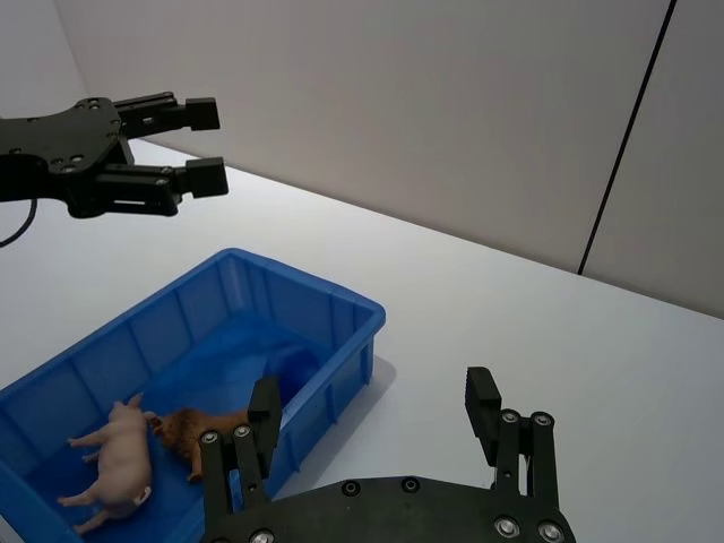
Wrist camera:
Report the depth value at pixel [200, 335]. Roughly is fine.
42 centimetres
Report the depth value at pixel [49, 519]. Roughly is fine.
23 centimetres
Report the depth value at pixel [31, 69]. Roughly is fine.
80 centimetres
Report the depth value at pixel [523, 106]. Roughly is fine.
45 centimetres
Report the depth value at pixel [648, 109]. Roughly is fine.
39 centimetres
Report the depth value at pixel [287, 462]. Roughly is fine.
30 centimetres
